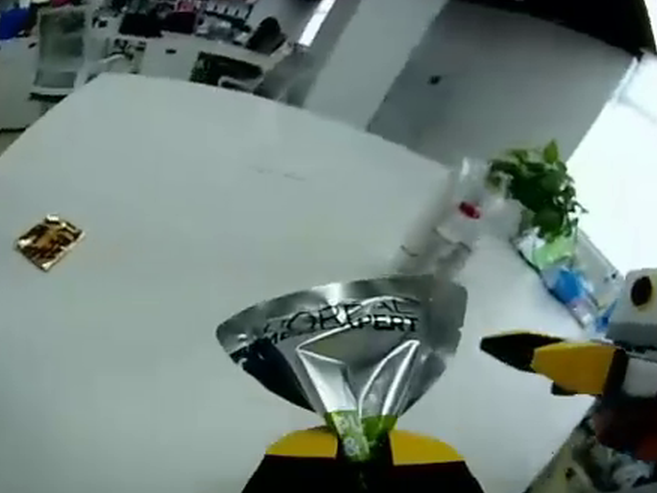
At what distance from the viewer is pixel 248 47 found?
123.30 inches

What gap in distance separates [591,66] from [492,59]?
101.3cm

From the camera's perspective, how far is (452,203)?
38.2 centimetres

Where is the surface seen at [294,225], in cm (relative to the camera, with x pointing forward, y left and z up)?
(42.6, 4.5, 2.8)

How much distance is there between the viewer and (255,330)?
110 mm

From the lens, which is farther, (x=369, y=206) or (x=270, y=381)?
(x=369, y=206)

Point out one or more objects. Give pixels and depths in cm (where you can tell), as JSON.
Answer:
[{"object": "small gold sachet", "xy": [47, 239]}, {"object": "potted plant", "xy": [542, 192], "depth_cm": 86.0}, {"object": "white table", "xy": [105, 363], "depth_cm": 17.6}]

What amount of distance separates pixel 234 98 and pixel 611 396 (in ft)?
3.39

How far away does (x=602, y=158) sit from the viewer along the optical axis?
164.9 cm

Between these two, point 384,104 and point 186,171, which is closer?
point 186,171

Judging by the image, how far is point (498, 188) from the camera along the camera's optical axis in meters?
1.00

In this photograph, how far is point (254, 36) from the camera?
10.143 ft

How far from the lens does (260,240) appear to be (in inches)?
14.51

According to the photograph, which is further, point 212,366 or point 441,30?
point 441,30

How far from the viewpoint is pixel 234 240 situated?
349 mm

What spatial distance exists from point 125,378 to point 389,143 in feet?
4.18

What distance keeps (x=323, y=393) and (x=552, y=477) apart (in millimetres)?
1875

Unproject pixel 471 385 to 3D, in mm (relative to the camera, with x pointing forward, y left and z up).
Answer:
(315, -164, -159)
